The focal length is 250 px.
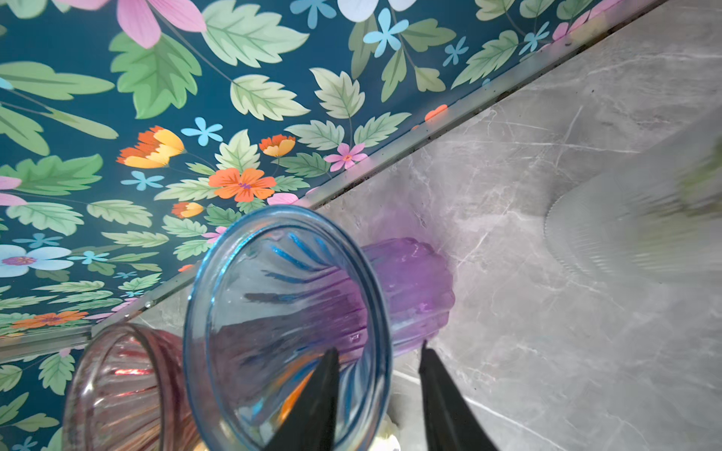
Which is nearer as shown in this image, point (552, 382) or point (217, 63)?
point (217, 63)

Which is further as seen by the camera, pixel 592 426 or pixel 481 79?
pixel 481 79

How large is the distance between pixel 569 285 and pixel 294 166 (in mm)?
328

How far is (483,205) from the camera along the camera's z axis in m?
0.285

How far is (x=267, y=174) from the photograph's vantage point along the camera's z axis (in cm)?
32.4

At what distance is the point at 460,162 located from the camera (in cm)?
30.2

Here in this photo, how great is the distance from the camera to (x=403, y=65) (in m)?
0.253

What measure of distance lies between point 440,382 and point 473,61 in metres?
0.304

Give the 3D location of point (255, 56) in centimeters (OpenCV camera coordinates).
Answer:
(-9.5, -11.7, 19.5)

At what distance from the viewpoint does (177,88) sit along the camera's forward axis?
19.6cm

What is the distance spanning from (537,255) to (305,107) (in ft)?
0.901

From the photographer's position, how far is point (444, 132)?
319 millimetres

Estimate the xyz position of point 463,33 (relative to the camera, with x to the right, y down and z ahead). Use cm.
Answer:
(8.3, -16.8, 24.5)

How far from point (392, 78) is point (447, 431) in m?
0.272

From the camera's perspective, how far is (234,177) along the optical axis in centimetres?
30.6

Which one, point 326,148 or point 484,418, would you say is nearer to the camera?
point 484,418

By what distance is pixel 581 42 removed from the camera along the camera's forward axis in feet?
0.927
